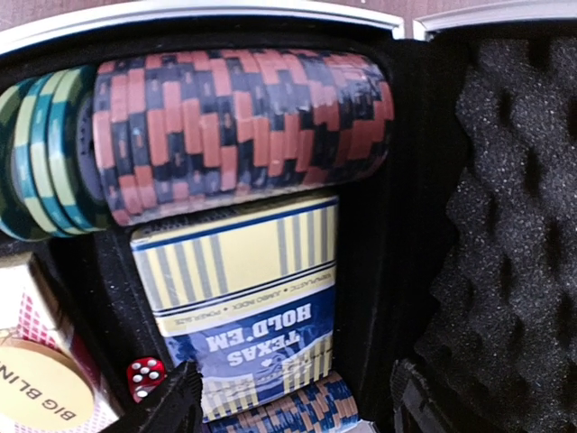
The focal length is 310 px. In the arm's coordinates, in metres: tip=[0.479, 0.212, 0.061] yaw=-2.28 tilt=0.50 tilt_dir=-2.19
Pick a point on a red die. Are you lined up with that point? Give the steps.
Red die: at (144, 372)
Going straight down, the gripper lands at: (274, 345)
Gap right in the image ≈ -0.052 m
Gap up in the image ≈ -0.009 m
Image right, in the arm's axes = (cos(yaw), sin(yaw)) = (cos(-2.28), sin(-2.28)) = (-0.651, -0.759)
Image up, in the arm's axes = (-sin(yaw), cos(yaw)) = (0.759, -0.651)
Move = gap right * image right + gap up * image up = -0.052 * (-0.651, -0.759) + (-0.009) * (0.759, -0.651) = (0.027, 0.045) m
Target = tip + move = (0.479, 0.212) + (0.027, 0.045) = (0.506, 0.257) m
Distance to move = sqrt(0.027^2 + 0.045^2) = 0.052 m
Lined up (within 0.02 m)? 0.052 >= 0.02, so no
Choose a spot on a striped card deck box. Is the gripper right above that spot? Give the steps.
Striped card deck box: at (243, 297)
Going straight down, the gripper lands at: (274, 345)
Gap right in the image ≈ -0.009 m
Gap up in the image ≈ 0.026 m
Image right, in the arm's axes = (cos(yaw), sin(yaw)) = (cos(-2.28), sin(-2.28)) = (-0.651, -0.759)
Image up, in the arm's axes = (-sin(yaw), cos(yaw)) = (0.759, -0.651)
Move = gap right * image right + gap up * image up = -0.009 * (-0.651, -0.759) + 0.026 * (0.759, -0.651) = (0.026, -0.010) m
Target = tip + move = (0.479, 0.212) + (0.026, -0.010) = (0.505, 0.202) m
Distance to move = sqrt(0.026^2 + (-0.010)^2) = 0.028 m
Lined up (within 0.02 m)? 0.028 >= 0.02, so no
